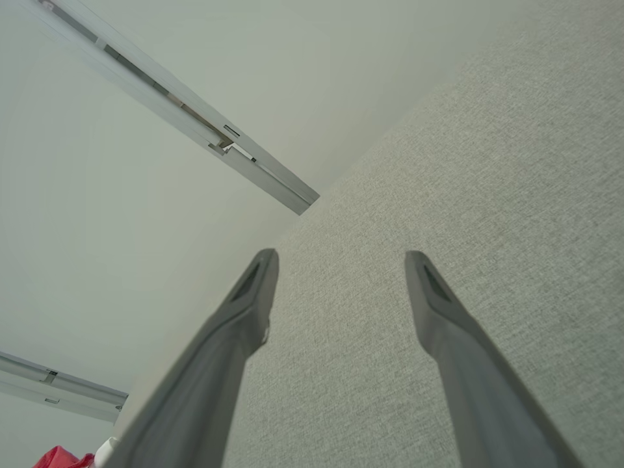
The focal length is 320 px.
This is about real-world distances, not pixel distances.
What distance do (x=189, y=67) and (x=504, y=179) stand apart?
1.979 feet

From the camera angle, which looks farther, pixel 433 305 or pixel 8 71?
pixel 8 71

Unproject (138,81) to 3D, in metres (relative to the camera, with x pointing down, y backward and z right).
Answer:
(-0.290, -0.615, -0.330)

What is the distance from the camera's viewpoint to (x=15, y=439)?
0.877 metres

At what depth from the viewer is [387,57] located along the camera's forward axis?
0.602m

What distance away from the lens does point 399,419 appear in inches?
6.90

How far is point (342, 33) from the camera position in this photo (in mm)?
578

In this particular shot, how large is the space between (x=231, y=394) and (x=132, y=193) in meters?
0.782

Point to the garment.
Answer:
(66, 456)

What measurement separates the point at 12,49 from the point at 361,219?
718 millimetres

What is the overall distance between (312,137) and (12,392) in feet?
3.748

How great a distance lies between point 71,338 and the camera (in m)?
0.983

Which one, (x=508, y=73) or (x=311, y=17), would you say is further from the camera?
(x=311, y=17)

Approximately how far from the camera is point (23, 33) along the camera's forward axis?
55.8 centimetres

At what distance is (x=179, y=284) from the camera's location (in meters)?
0.896

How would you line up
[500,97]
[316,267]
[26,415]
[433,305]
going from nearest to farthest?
[433,305] < [500,97] < [316,267] < [26,415]

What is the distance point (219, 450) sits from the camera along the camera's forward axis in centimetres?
6.5

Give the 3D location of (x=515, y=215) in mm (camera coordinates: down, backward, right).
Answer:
(-11, -187, 124)
